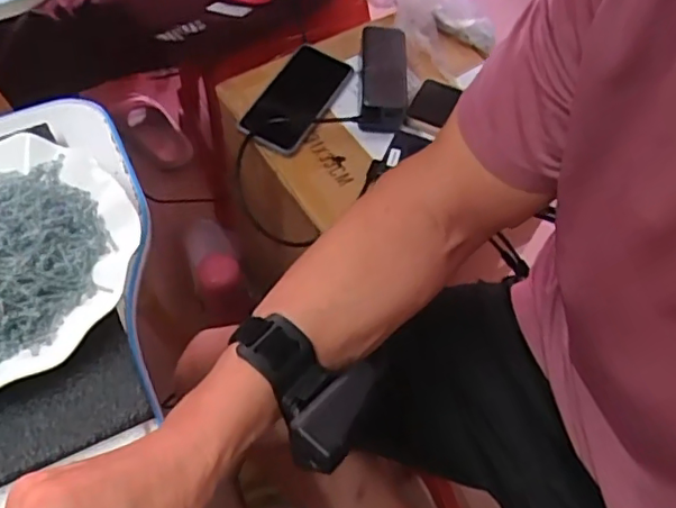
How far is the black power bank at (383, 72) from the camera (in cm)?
76.3
